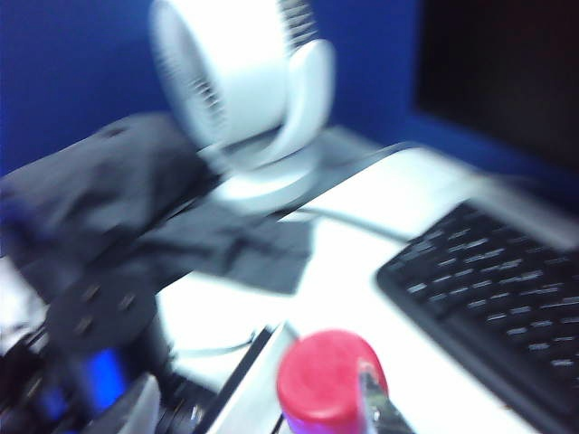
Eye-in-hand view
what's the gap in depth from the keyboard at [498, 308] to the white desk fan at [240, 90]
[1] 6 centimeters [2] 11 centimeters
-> [2]
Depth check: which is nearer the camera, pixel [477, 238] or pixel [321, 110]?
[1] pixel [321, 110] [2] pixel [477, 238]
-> [2]
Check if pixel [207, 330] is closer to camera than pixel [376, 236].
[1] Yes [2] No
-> [1]
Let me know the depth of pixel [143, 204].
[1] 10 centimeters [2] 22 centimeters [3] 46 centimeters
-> [3]
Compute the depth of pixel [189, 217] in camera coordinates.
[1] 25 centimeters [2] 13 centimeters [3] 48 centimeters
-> [3]
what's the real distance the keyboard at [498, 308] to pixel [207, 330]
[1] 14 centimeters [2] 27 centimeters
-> [2]
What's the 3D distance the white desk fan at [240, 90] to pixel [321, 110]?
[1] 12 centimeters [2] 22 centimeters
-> [1]
